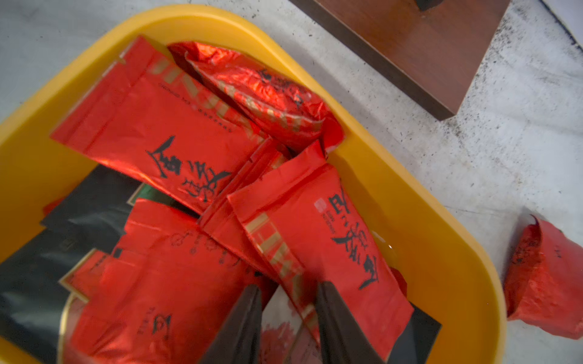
> Horizontal and vertical move so the jaws point at the crinkled red tea bag near <148, 123>, in centimeters? Just the number. Positive means left and down.
[6.1, -6.8]
> How far into the scene is the crinkled red tea bag near <148, 123>, counting from the camera, in centimeters? Just the number.
8.8
